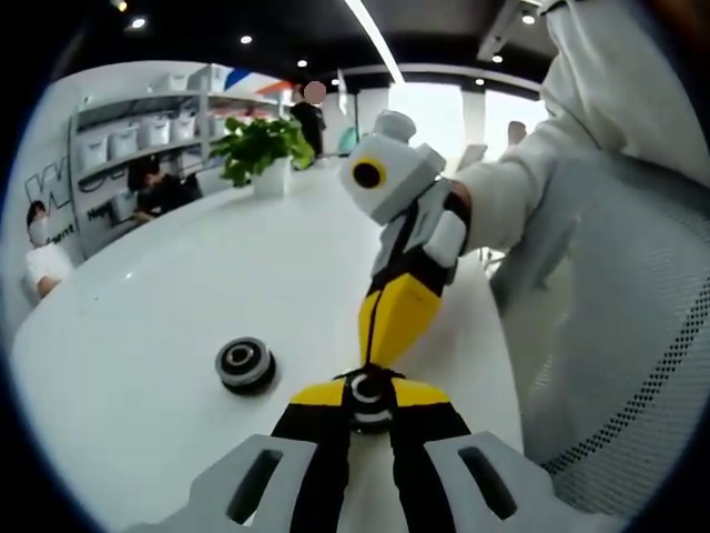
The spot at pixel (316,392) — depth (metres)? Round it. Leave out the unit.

0.09

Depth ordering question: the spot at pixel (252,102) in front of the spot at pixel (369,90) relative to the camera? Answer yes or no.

yes

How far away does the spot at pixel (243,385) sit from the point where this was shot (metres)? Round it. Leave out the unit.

0.12

